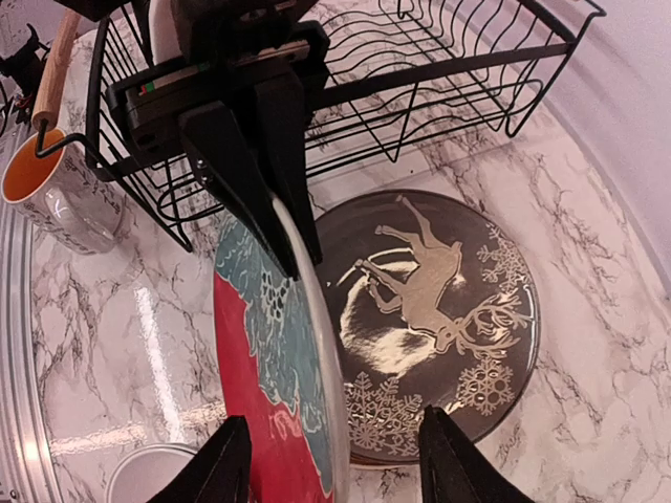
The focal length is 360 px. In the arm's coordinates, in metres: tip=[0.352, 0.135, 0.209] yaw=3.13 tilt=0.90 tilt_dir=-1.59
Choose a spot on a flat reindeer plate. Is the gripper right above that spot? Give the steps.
Flat reindeer plate: pixel (441, 272)
Spot straight below the gripper: (335, 428)
Gap right in the image ≈ 0.090 m
Gap up in the image ≈ 0.106 m
Image right, in the arm's axes = (cos(yaw), sin(yaw)) = (cos(3.13), sin(3.13)) = (-1.000, 0.012)
Image up, in the arm's axes = (-sin(yaw), cos(yaw)) = (-0.012, -1.000)
Move = gap right * image right + gap up * image up = 0.090 * (-1.000, 0.012) + 0.106 * (-0.012, -1.000) = (-0.091, -0.105) m
Goal = tip + move = (0.352, 0.135) + (-0.091, -0.105) = (0.261, 0.030) m
Distance to move = sqrt((-0.091)^2 + (-0.105)^2) = 0.139 m
Lined up (within 0.02 m)? 0.139 >= 0.02, so no
